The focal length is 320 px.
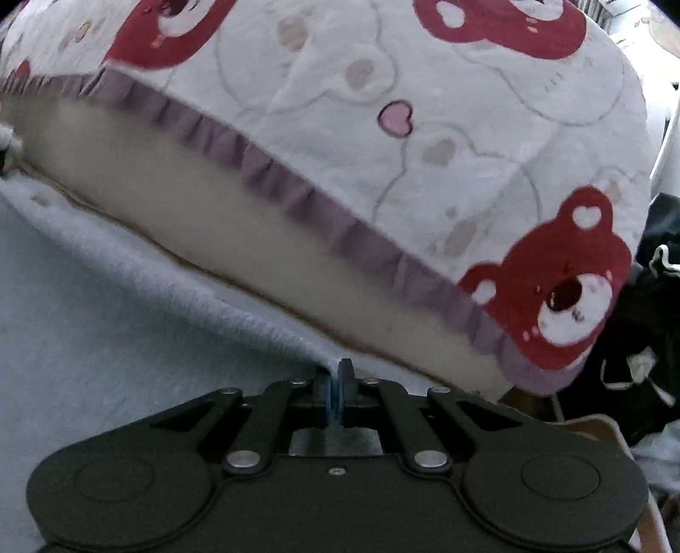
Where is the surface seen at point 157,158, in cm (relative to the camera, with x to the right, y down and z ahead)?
(-23.9, -17.6, 33.8)

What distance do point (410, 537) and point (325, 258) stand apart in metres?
0.334

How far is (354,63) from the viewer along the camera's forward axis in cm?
24.7

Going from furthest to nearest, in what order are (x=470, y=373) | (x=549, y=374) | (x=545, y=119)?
(x=470, y=373)
(x=549, y=374)
(x=545, y=119)

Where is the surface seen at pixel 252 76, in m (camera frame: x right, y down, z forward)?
(-0.093, -0.228, 0.268)

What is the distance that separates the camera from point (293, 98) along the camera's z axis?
0.274m

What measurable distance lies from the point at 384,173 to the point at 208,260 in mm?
252

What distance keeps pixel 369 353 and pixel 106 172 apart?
1.579 ft

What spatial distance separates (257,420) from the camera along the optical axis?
73 mm

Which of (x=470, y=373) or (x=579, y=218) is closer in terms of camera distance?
(x=579, y=218)

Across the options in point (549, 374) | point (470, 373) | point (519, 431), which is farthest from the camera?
point (470, 373)

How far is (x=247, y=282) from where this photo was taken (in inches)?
15.67

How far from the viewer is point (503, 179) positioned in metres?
0.271

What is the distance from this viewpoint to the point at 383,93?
257mm

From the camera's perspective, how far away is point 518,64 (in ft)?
0.707

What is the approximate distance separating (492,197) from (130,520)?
33.8 centimetres

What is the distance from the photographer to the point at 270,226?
356mm

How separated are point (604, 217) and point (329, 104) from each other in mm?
325

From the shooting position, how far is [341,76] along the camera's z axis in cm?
25.6

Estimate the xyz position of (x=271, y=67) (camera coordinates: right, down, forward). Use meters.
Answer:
(-0.072, -0.233, 0.261)

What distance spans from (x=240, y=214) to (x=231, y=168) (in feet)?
0.188

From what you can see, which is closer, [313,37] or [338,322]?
[313,37]

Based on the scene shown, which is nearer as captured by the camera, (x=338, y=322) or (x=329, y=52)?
(x=329, y=52)
